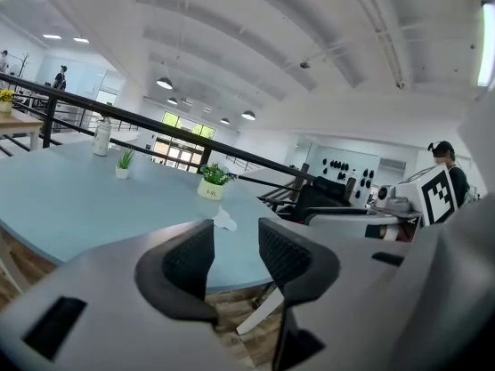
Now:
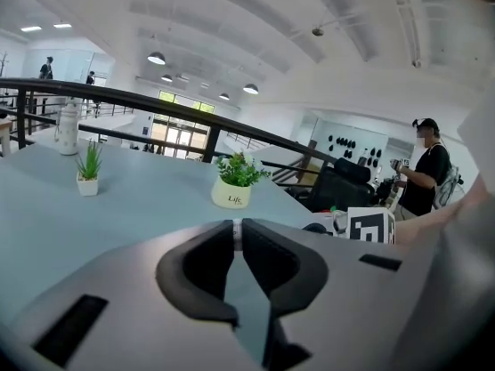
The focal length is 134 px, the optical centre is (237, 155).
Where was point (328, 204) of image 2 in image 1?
[305, 216]
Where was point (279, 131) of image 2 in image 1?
[273, 154]
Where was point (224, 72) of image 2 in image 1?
[225, 99]
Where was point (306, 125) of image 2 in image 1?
[302, 149]
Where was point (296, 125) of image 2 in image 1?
[291, 149]
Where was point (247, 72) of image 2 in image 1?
[245, 99]
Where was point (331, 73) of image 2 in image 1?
[322, 100]
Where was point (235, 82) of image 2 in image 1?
[235, 108]
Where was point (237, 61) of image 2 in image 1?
[237, 89]
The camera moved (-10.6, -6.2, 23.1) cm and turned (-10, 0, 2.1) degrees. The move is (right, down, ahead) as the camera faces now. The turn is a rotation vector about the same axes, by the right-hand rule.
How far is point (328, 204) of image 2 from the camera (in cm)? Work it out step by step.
In image 1: (305, 216)
Lens distortion: too large to triangulate
Estimated depth: about 101.6 cm
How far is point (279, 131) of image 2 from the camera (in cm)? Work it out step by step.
In image 1: (273, 154)
Lens distortion: small
Without the rotation = (273, 154) rotated by (10, 0, -2.1) degrees = (273, 129)
Shift in x = 273 - 279 = -6 px, too small to triangulate
Estimated depth: about 460.9 cm
